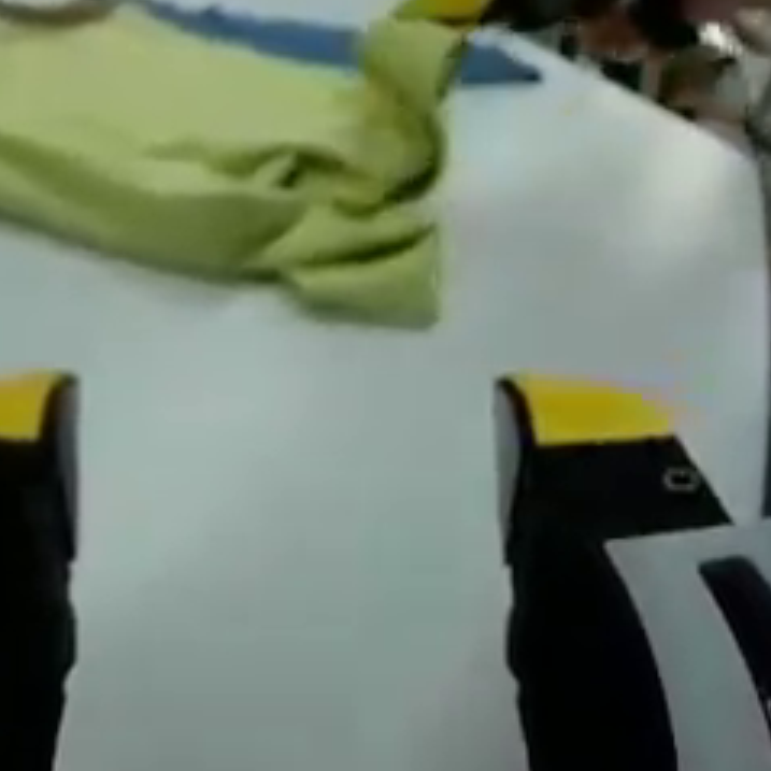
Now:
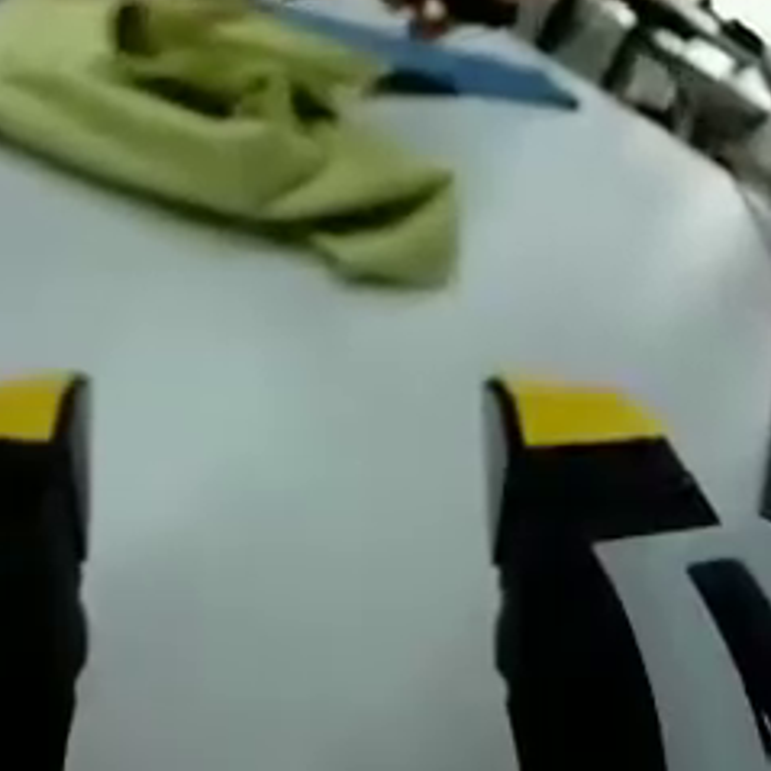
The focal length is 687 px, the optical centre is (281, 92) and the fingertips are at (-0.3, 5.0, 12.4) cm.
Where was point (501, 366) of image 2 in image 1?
[507, 370]
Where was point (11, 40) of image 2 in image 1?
out of view
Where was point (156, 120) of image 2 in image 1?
[128, 168]
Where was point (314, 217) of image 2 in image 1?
[299, 258]
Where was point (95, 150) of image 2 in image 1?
[69, 207]
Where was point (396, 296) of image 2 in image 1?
[387, 329]
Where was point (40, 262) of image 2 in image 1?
[28, 333]
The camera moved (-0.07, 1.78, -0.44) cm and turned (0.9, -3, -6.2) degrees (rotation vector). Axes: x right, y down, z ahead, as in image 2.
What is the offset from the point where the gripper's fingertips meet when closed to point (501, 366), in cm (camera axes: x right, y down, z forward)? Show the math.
In image 1: (507, 370)
Lens distortion: too large to triangulate
Estimated depth ≈ 25.3 cm
Right of the camera ≈ 8.9 cm
Down from the camera ≈ 11.1 cm
Offset = (right, down, depth) − fingertips = (8.9, 11.1, 25.3) − (-0.3, 5.0, 12.4) = (9.2, 6.1, 12.9) cm
If I closed now, would that point be between the fingertips? no
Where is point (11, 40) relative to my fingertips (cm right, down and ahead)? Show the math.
In image 1: out of view, so can't triangulate
Estimated depth ≈ 33.1 cm
Right of the camera ≈ -13.8 cm
Down from the camera ≈ -2.7 cm
Offset = (right, down, depth) − fingertips = (-13.8, -2.7, 33.1) − (-0.3, 5.0, 12.4) = (-13.5, -7.7, 20.7) cm
If I closed now, would that point be between the fingertips? no
